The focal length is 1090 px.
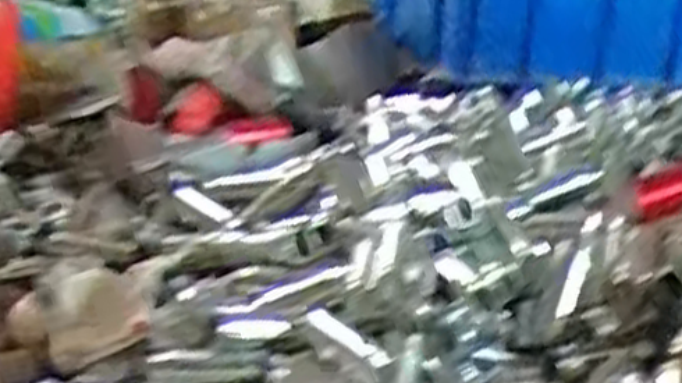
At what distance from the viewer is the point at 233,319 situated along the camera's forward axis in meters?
0.691

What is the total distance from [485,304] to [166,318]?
0.204 metres

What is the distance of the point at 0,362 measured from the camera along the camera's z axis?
732 millimetres

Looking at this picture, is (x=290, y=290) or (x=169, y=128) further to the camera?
(x=169, y=128)

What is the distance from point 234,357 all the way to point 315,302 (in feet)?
0.202

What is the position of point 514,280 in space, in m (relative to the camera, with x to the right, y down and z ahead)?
(0.114, 0.059, 0.714)

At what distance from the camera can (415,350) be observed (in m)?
0.668

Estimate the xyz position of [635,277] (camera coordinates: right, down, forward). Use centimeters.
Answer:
(19.7, 5.8, 72.2)

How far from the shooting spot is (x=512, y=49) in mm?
1132

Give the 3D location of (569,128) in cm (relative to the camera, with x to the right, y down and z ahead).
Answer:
(19.4, -5.3, 92.0)

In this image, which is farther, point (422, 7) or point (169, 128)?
point (422, 7)

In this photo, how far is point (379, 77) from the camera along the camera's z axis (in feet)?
3.905

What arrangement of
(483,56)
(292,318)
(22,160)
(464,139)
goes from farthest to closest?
(483,56) > (22,160) > (464,139) > (292,318)

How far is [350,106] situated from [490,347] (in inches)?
20.69

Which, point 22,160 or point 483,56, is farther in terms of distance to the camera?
point 483,56

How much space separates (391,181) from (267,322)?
0.535 feet

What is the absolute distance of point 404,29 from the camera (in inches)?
46.54

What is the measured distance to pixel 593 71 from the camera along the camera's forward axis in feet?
3.913

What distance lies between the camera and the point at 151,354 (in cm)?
70.0

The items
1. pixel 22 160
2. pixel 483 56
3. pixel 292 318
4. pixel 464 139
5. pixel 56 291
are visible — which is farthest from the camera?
pixel 483 56

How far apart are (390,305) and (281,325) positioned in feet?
0.238

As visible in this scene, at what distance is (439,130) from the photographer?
2.916 feet

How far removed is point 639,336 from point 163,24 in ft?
2.302
